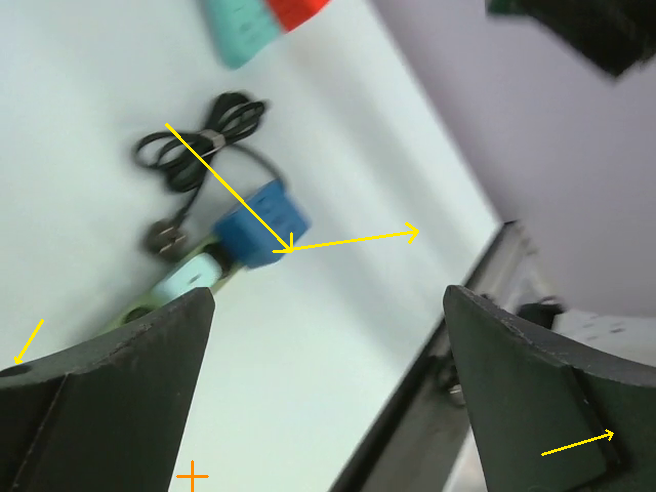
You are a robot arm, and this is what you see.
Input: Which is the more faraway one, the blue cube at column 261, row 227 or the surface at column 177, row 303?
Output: The blue cube at column 261, row 227.
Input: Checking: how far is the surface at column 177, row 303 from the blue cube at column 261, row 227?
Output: Around 24.4 centimeters.
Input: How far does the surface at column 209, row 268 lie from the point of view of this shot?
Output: Around 34.5 centimeters.
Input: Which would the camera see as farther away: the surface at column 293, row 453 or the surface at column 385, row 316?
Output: The surface at column 385, row 316.
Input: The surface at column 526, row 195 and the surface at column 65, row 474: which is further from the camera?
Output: The surface at column 526, row 195.
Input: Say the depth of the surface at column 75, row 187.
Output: Around 36.1 centimeters.
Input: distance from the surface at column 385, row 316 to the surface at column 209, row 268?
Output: Around 28.6 centimeters.
